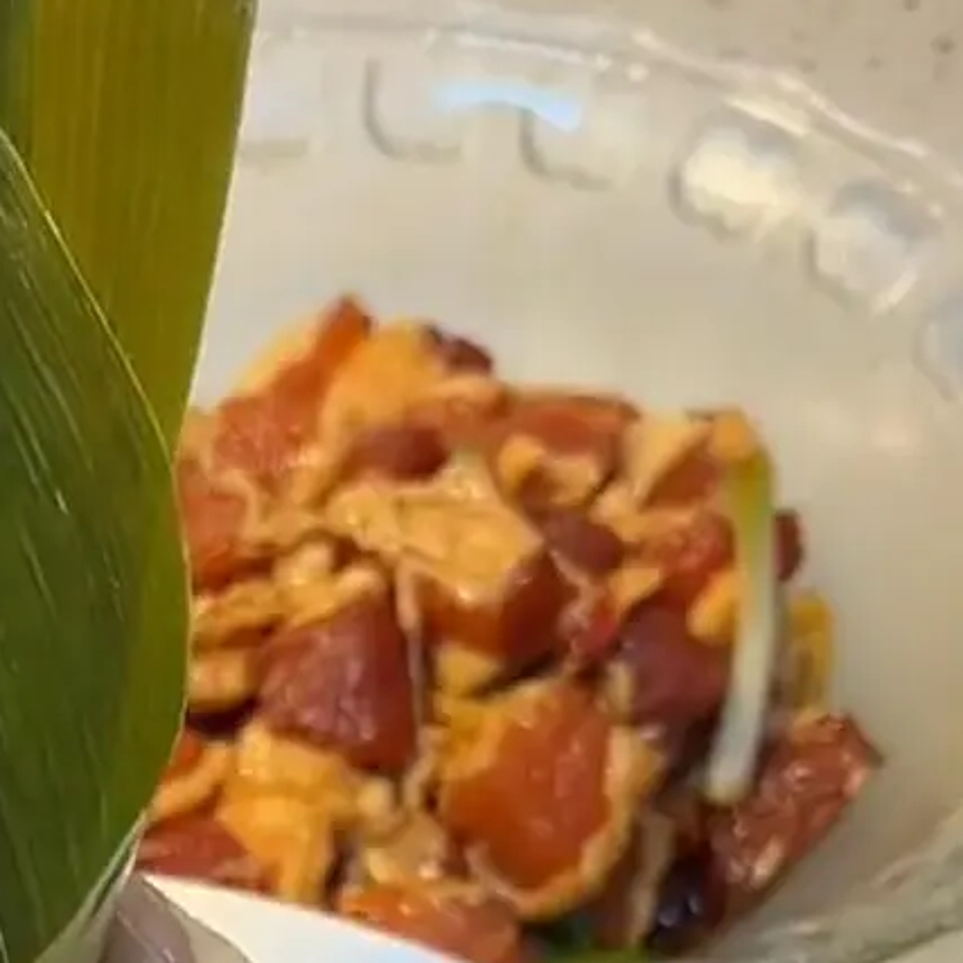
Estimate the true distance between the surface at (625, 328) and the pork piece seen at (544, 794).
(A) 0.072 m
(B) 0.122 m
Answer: (B)
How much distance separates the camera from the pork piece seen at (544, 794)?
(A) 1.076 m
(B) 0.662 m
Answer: (B)
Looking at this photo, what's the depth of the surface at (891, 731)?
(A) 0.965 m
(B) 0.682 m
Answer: (B)
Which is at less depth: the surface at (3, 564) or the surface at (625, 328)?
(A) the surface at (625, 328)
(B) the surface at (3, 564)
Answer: (B)
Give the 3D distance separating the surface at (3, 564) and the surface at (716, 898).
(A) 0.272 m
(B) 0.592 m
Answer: (A)
